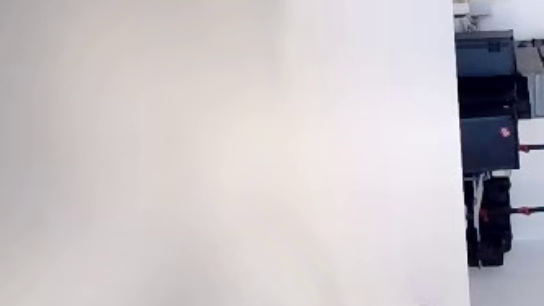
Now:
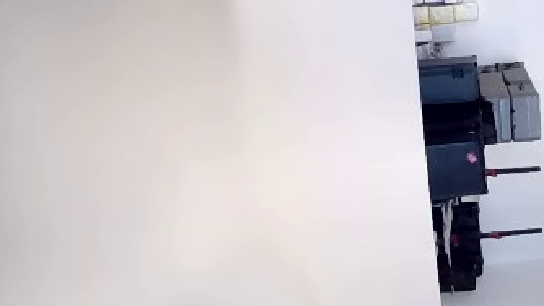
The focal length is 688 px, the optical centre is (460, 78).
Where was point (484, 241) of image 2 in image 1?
[514, 217]
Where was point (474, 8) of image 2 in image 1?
out of view
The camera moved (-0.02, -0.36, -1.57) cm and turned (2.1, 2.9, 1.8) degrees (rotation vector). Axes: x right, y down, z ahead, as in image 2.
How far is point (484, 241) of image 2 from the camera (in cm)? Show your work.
In image 1: (514, 217)
Lens distortion: small
Corrected for the turn = (514, 217) rotated by (-2.1, -2.9, -1.8) degrees = (484, 242)
Shift in y = 242 - 241 = 1 px, too small to triangulate
Depth ≈ 453.7 cm
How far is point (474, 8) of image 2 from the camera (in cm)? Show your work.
In image 1: out of view, so can't triangulate
Depth ≈ 406.9 cm
